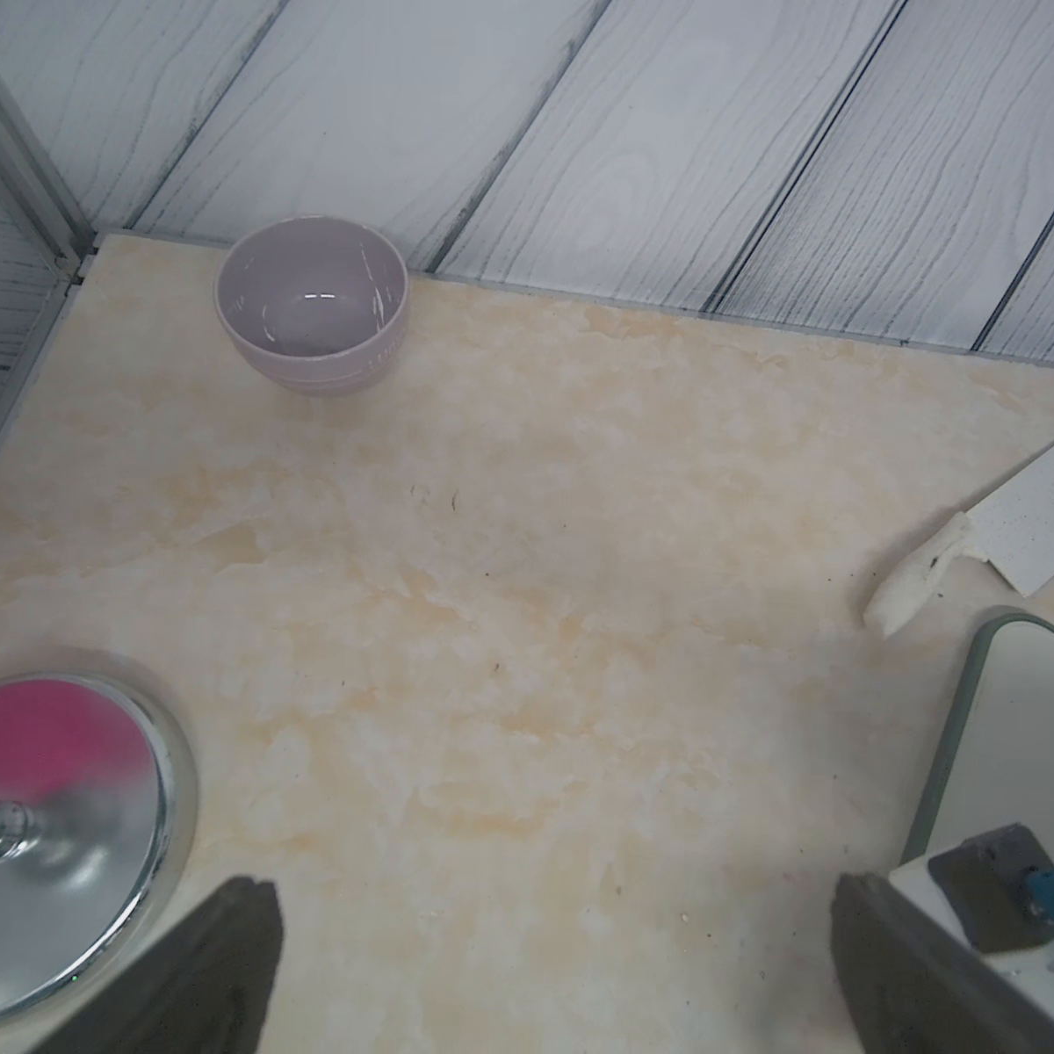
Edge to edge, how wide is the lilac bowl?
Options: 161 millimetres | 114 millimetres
114 millimetres
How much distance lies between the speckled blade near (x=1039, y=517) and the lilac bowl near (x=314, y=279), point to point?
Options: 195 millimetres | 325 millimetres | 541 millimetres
541 millimetres
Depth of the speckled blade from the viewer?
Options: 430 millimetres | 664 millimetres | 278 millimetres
430 millimetres
